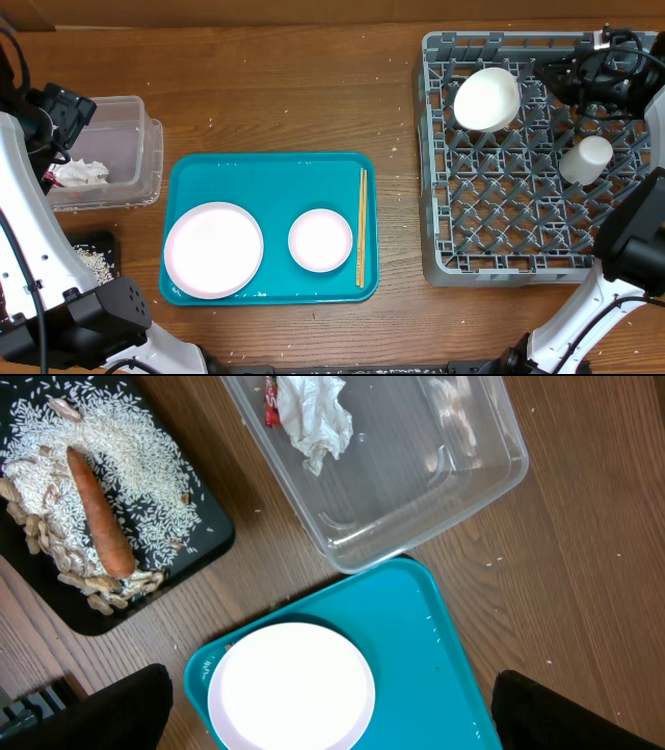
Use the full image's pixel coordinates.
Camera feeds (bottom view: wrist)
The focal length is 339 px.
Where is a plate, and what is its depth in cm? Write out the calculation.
Position in the image: (292, 689)
Edge pixels: (209, 686), (374, 686)
Size in the image = 374 − 209 = 165 px
True size ≈ 18.1 cm
Distance from the camera = focal length × true size / size in the image = 339 × 18.1 / 165 = 37.2 cm
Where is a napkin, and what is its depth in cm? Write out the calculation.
Position in the image: (317, 419)
Edge pixels: (285, 427), (351, 416)
Size in the image = √((351 − 285)² + (427 − 416)²) = 67 px
True size ≈ 5.9 cm
Distance from the camera = focal length × true size / size in the image = 339 × 5.9 / 67 = 29.9 cm
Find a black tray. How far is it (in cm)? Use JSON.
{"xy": [193, 553], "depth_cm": 34.6}
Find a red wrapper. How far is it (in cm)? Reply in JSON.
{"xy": [273, 402], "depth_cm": 30.9}
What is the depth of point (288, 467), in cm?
34.8
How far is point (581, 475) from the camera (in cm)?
39.6
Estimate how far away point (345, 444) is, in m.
0.308
